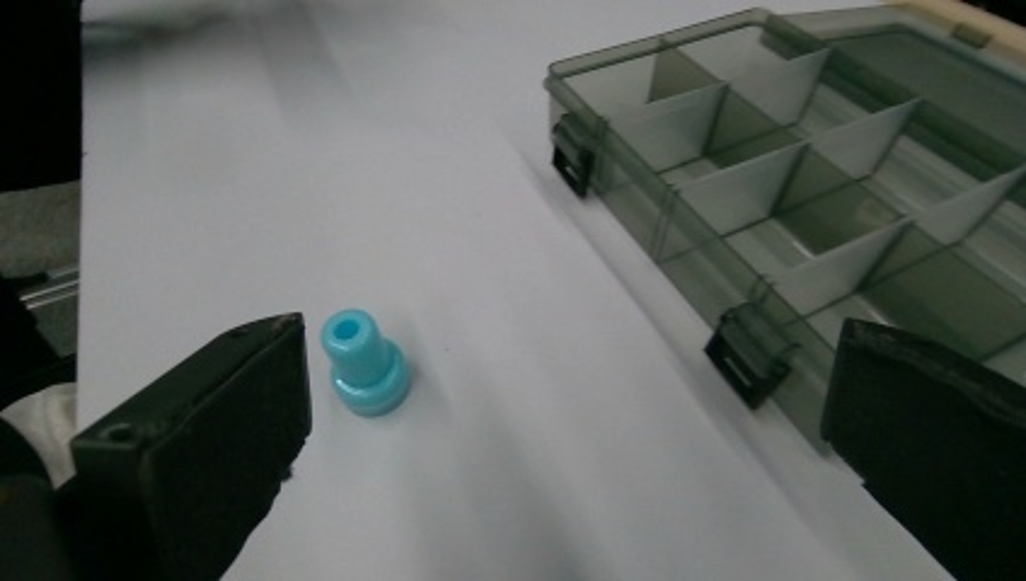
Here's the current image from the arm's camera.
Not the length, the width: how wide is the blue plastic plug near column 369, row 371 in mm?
23
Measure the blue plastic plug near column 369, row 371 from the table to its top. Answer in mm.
38
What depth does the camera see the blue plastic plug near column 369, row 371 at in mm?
171
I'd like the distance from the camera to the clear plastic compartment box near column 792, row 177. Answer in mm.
216
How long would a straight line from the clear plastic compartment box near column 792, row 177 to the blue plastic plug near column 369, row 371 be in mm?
184
